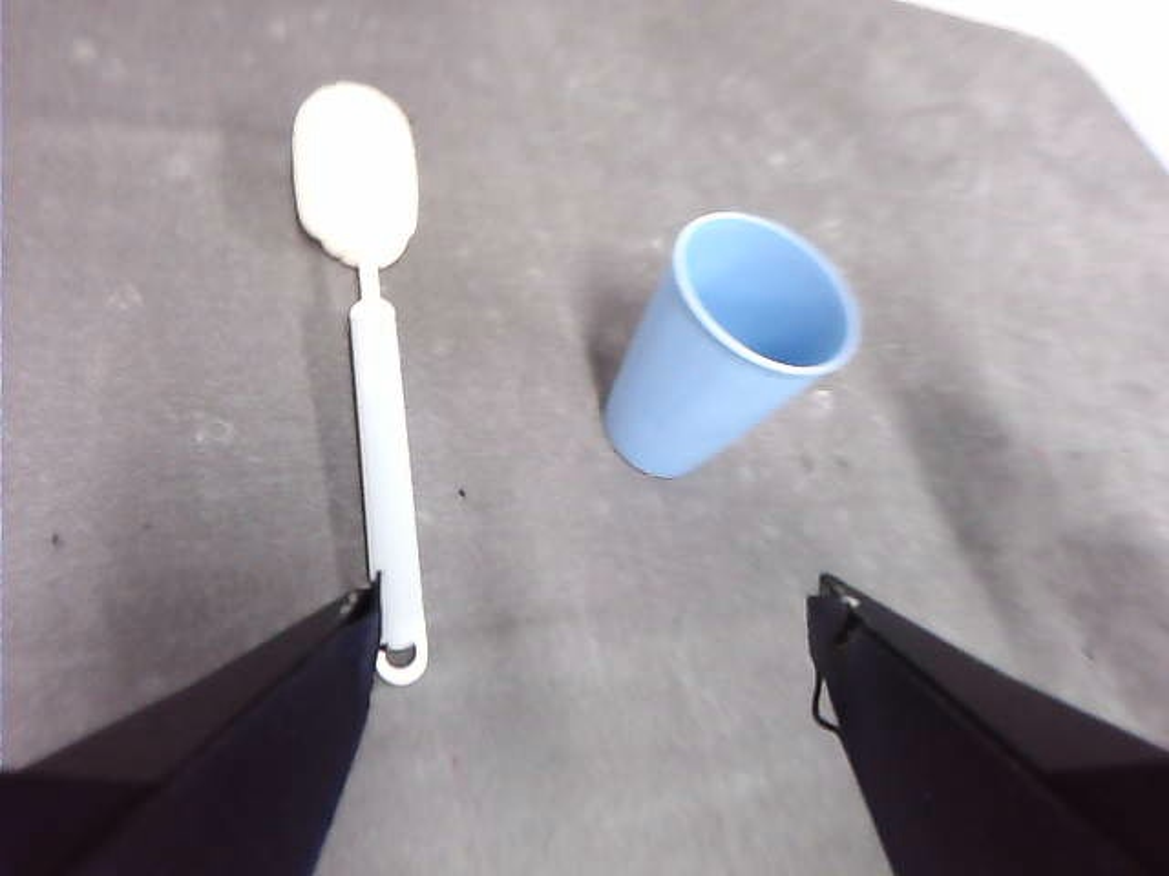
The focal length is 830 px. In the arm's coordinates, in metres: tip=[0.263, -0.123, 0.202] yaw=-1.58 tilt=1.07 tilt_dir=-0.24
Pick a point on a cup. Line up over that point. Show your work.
Cup: pixel (753, 314)
Spot straight below the gripper: (385, 856)
Offset right in the picture ≈ 0.122 m
Offset up in the picture ≈ 0.222 m
Picture right, in the arm's axes = (cos(yaw), sin(yaw)) = (cos(-1.58), sin(-1.58)) = (-0.009, -1.000)
Picture up, in the arm's axes = (-sin(yaw), cos(yaw)) = (1.000, -0.009)
Move = offset right · picture right + offset up · picture up = 0.122 · (-0.009, -1.000) + 0.222 · (1.000, -0.009) = (0.221, -0.124) m
Target = tip + move = (0.263, -0.123) + (0.221, -0.124) = (0.484, -0.247) m
Length of the move = √(0.221² + (-0.124)²) = 0.253 m
Lined up already (within 0.02 m)? 0.253 ≥ 0.02, so no
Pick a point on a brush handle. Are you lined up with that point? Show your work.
Brush handle: pixel (391, 530)
Spot straight below the gripper: (385, 856)
Offset right in the picture ≈ -0.019 m
Offset up in the picture ≈ 0.107 m
Picture right, in the arm's axes = (cos(yaw), sin(yaw)) = (cos(-1.58), sin(-1.58)) = (-0.009, -1.000)
Picture up, in the arm's axes = (-sin(yaw), cos(yaw)) = (1.000, -0.009)
Move = offset right · picture right + offset up · picture up = -0.019 · (-0.009, -1.000) + 0.107 · (1.000, -0.009) = (0.107, 0.018) m
Target = tip + move = (0.263, -0.123) + (0.107, 0.018) = (0.370, -0.105) m
Length of the move = √(0.107² + 0.018²) = 0.109 m
Lined up (within 0.02 m)? 0.109 ≥ 0.02, so no
